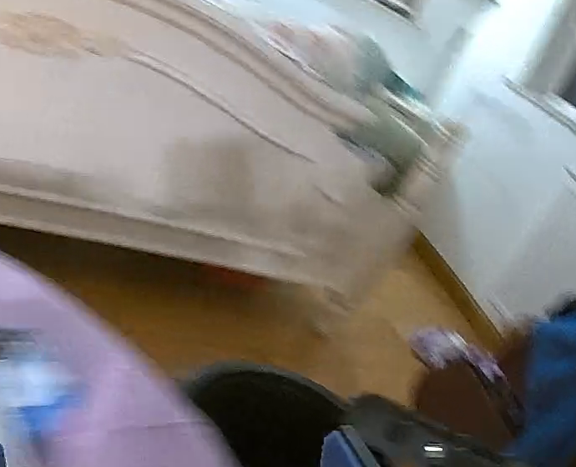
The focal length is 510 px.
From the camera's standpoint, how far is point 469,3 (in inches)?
95.68

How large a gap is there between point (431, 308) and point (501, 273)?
1.127ft

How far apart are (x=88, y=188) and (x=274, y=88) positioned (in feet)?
1.369

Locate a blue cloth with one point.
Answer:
(568,368)

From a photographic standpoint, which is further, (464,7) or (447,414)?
(464,7)

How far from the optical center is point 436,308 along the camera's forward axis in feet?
6.896

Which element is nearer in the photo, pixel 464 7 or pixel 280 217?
pixel 280 217

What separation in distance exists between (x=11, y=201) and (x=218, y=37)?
515mm

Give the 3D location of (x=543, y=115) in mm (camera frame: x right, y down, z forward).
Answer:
(1145, -538, 2030)

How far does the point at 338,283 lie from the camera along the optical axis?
139.2cm

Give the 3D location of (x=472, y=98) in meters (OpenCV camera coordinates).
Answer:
(0.946, -0.681, 2.410)

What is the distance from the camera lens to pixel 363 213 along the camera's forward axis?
1279 millimetres

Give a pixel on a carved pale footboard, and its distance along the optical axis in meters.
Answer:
[8, 101], 0.805 meters

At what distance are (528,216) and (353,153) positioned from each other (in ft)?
3.917

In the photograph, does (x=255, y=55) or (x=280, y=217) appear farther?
(x=280, y=217)

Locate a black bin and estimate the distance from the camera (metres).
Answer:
(259, 443), 0.536 metres

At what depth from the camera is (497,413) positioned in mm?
1116

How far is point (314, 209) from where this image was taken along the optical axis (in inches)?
47.80

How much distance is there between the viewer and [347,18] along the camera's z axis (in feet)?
8.924

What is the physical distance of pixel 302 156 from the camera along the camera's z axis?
1.111 metres
